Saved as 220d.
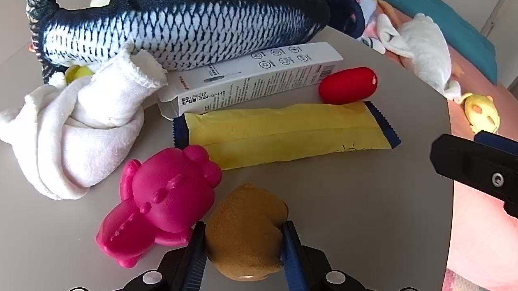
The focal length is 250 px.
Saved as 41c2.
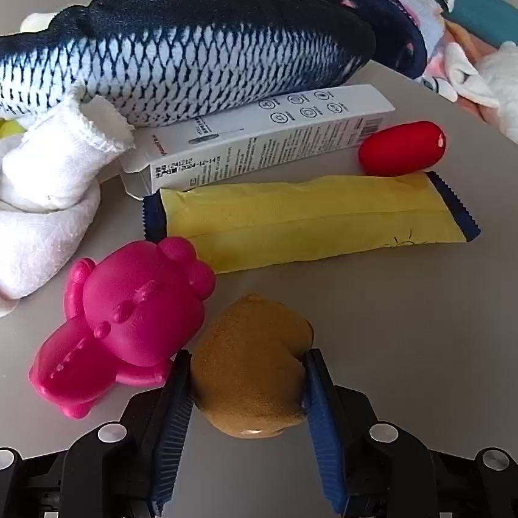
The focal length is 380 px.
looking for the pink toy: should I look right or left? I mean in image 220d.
left

